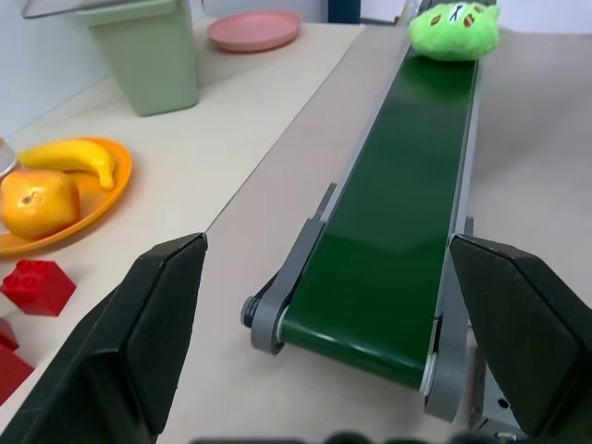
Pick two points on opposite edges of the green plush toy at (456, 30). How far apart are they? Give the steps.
Physical span: about 9.6 cm
Opposite edges: (409, 29), (498, 32)
Span in the image = sqrt((498 - 409)^2 + (32 - 29)^2) = 89 px
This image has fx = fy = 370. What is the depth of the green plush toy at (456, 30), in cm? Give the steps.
Distance = focal length * physical span / span in the image = 370 * 9.6 / 89 = 39.9 cm
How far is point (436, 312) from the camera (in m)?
0.200
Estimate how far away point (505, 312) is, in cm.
7.7
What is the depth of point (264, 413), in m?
0.230
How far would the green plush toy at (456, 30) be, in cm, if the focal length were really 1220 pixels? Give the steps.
Distance = focal length * physical span / span in the image = 1220 * 9.6 / 89 = 131.6 cm
